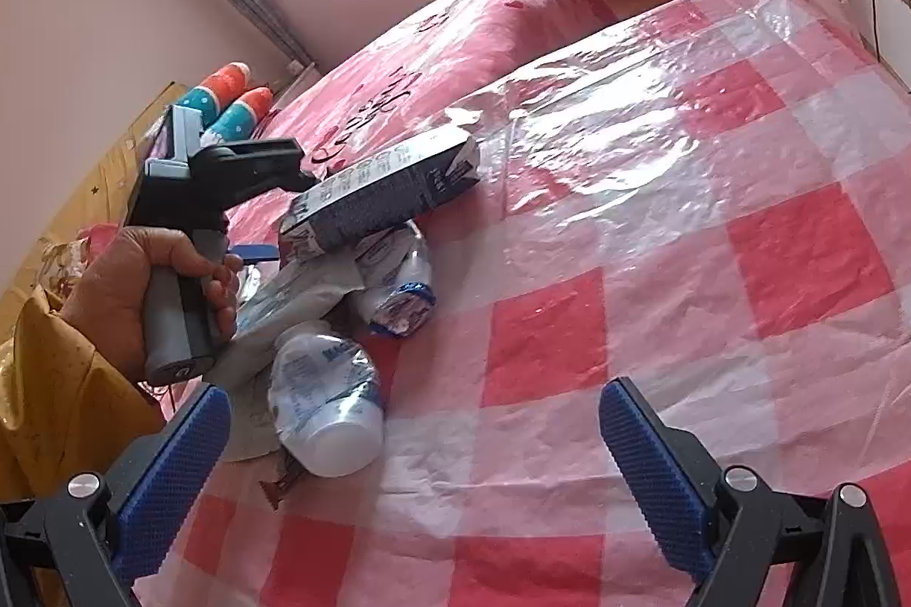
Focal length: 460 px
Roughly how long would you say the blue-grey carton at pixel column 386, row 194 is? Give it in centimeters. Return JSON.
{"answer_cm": 13.9}
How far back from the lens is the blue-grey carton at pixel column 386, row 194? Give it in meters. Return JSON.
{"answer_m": 0.278}
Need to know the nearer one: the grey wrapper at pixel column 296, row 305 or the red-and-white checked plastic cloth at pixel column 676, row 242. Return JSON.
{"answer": "red-and-white checked plastic cloth"}
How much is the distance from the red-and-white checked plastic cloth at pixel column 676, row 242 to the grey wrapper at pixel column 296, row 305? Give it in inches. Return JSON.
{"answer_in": 7.9}
